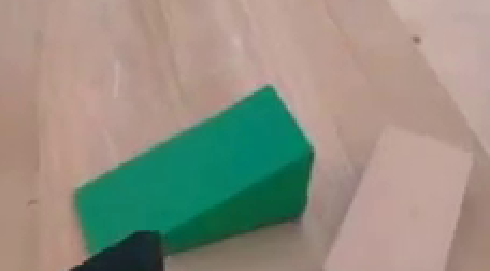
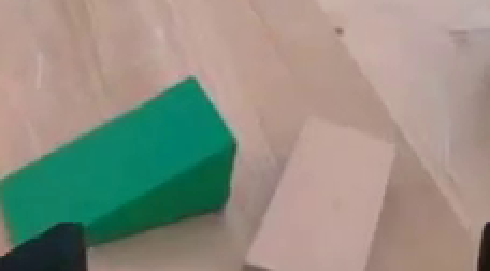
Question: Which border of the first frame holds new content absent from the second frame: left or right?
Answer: left

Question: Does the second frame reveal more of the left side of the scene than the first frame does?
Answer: no

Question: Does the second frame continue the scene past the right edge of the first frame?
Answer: yes

